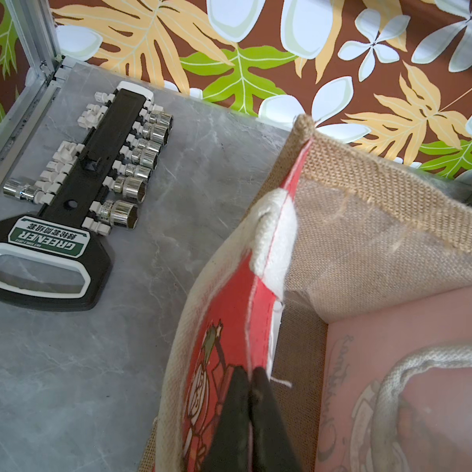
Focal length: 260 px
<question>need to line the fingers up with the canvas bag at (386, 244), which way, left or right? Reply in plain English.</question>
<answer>With the gripper as reference, the canvas bag at (386, 244) sits to the right.</answer>
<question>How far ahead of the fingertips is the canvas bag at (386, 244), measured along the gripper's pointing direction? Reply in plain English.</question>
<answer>The forward distance from the fingertips along the gripper's pointing direction to the canvas bag at (386, 244) is 10.1 cm.</answer>
